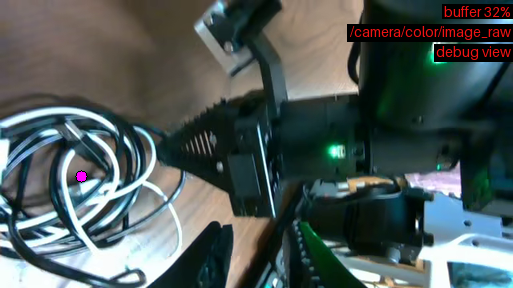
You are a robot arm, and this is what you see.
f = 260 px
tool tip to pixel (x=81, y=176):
15.4 cm
